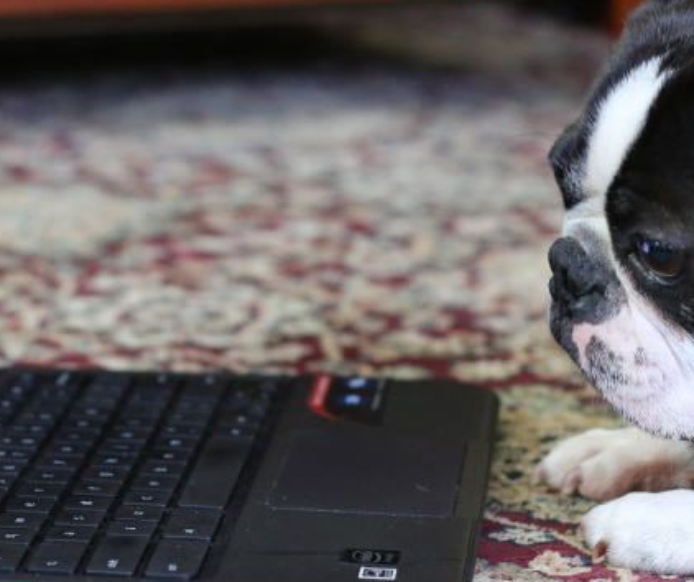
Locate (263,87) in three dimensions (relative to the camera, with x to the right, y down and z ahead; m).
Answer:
(-0.15, -0.37, 2.55)

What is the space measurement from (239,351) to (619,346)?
50 centimetres

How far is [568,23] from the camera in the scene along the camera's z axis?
255 centimetres

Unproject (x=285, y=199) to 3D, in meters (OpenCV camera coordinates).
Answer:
(-0.08, -0.12, 1.89)

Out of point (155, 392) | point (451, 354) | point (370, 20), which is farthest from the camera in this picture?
point (370, 20)

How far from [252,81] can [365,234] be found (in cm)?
93

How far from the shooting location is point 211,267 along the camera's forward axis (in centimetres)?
162

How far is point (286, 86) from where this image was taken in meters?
2.56

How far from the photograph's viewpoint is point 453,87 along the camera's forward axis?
100 inches

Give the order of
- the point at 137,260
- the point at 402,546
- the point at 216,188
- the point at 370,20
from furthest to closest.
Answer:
the point at 370,20
the point at 216,188
the point at 137,260
the point at 402,546

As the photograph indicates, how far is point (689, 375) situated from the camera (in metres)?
0.92

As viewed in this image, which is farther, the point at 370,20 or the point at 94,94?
the point at 370,20

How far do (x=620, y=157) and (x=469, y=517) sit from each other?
0.25m

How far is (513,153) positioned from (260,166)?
0.37m

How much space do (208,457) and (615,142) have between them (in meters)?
0.34

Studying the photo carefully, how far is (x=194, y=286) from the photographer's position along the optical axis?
60.7 inches

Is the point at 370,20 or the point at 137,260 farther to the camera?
the point at 370,20

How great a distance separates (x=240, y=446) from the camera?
0.98 m

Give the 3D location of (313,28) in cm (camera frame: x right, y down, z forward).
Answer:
(-7, -58, 313)

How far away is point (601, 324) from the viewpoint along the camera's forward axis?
95 cm

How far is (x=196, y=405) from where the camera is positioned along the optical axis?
1047 mm

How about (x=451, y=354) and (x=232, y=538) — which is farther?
(x=451, y=354)

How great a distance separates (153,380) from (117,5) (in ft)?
4.11
